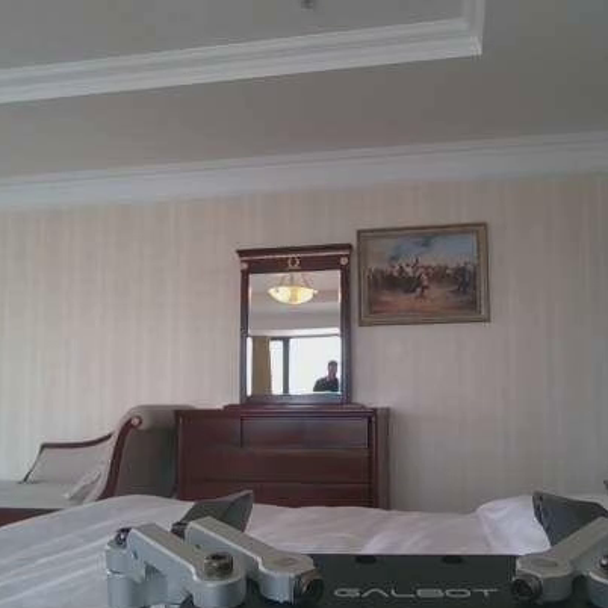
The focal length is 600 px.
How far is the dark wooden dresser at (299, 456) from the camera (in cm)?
329.0
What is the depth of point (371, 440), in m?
3.101
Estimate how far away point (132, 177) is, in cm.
388.7
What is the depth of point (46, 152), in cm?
357.5
